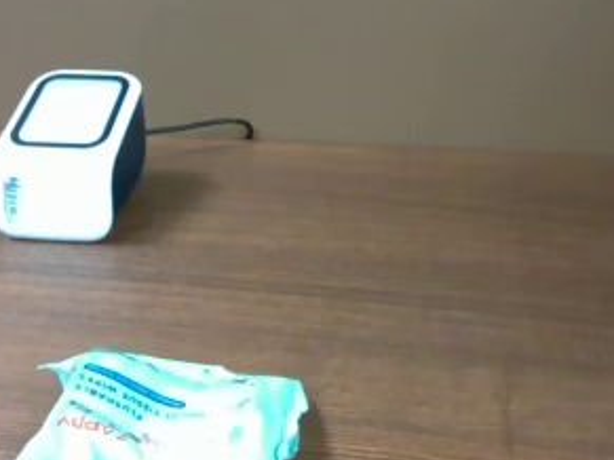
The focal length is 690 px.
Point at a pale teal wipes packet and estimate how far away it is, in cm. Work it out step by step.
Position in the image: (167, 435)
Edge pixels: (45, 420), (294, 455)
Size in pixels = sqrt((294 - 45)^2 + (455 - 420)^2) = 251 px
Physical size: about 10.5 cm
Distance = focal length * physical size / size in pixels = 690 * 10.5 / 251 = 28.9 cm
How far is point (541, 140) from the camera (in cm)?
61.7
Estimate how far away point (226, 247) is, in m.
0.475
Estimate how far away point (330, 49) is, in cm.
60.0
